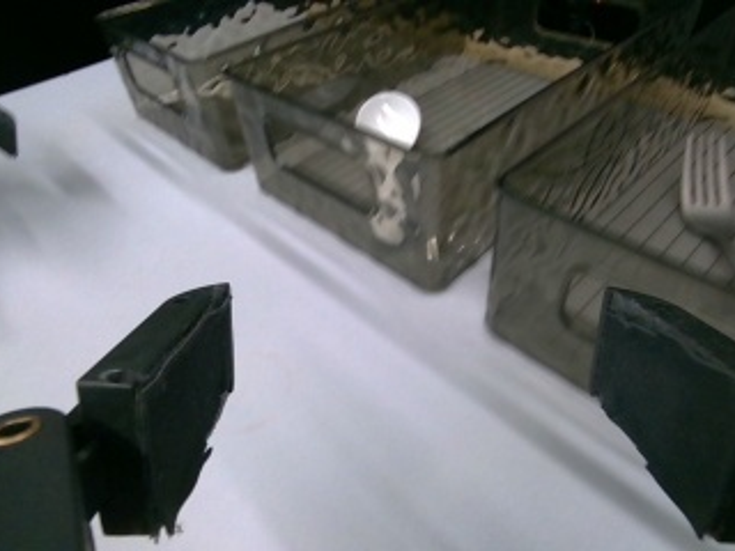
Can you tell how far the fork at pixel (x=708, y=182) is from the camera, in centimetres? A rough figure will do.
28 centimetres
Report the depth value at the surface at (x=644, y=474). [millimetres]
169 millimetres
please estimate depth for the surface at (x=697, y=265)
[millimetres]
238 millimetres
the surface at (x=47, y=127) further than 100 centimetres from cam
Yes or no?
No
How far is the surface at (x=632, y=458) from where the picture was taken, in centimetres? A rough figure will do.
17 centimetres
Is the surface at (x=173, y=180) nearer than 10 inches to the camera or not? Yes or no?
No
